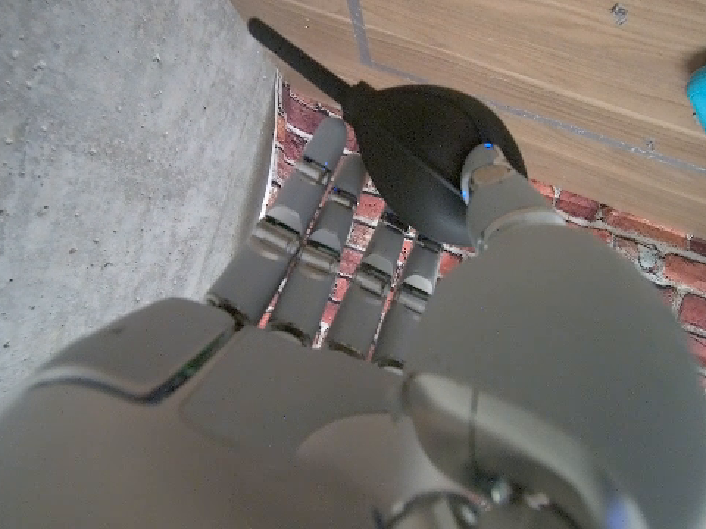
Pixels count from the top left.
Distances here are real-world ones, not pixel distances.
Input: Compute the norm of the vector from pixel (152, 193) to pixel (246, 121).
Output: 24.4 centimeters
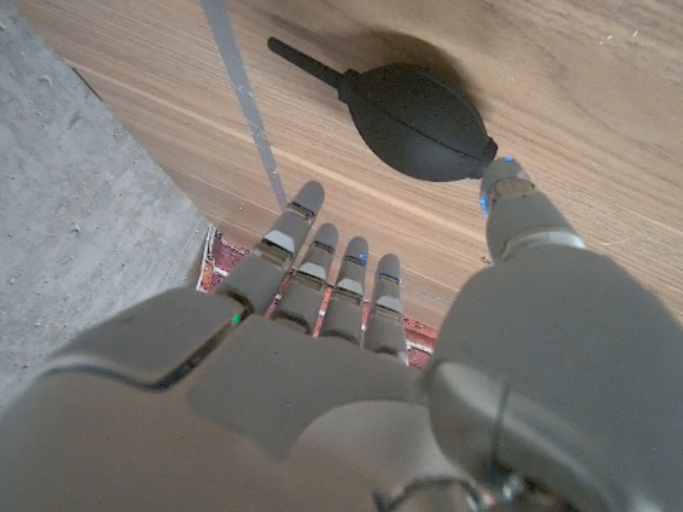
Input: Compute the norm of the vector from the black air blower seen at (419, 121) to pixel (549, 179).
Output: 11.6 centimeters
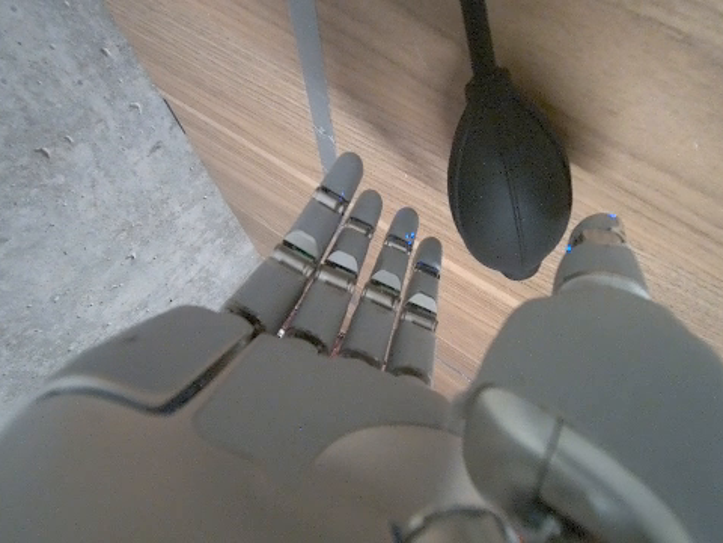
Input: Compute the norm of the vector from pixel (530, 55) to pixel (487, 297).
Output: 18.7 centimeters
